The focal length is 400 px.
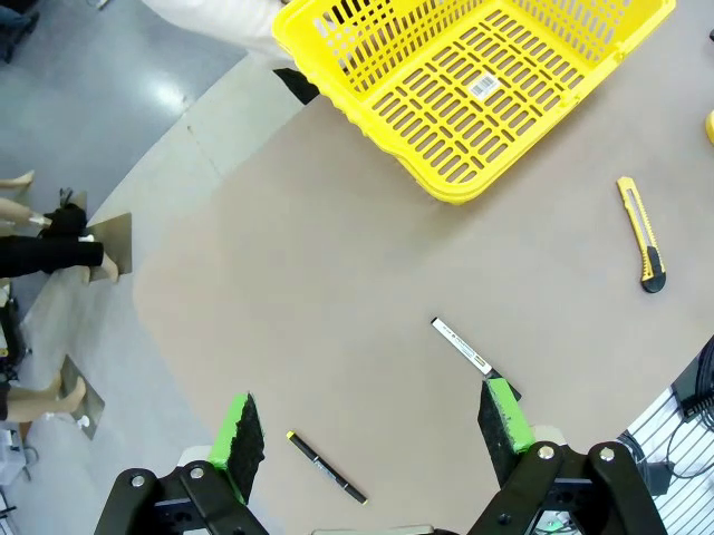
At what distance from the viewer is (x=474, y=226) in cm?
45.9

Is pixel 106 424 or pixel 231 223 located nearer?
pixel 231 223

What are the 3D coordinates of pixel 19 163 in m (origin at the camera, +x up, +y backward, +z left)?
(0.750, -2.051, 2.354)

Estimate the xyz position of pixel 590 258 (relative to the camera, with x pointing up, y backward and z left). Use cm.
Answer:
(1.4, -42.2, -27.8)

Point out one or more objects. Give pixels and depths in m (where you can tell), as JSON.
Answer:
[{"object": "black cap", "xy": [514, 389]}, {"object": "slim all-dark pen", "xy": [325, 465], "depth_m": 0.469}]

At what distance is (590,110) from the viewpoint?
43.3 cm

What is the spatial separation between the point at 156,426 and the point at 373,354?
4.934 ft

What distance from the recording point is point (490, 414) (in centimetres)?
12.3

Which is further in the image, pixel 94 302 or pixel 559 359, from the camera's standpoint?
pixel 94 302

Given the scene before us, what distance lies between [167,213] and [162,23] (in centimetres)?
122.1

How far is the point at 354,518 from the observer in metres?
0.458

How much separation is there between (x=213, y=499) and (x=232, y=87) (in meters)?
1.823

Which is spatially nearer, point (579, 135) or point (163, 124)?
point (579, 135)

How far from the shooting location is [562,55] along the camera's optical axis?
440mm

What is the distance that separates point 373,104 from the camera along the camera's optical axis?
495 mm

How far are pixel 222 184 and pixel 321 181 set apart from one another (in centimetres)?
15.1

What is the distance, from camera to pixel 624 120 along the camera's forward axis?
0.421m

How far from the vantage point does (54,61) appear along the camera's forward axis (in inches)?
82.69
